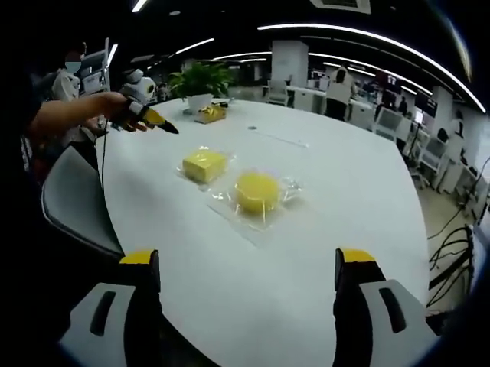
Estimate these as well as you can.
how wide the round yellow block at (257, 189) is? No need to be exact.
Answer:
7 centimeters, roughly.
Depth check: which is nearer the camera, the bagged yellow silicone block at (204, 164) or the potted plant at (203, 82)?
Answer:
The bagged yellow silicone block, I think.
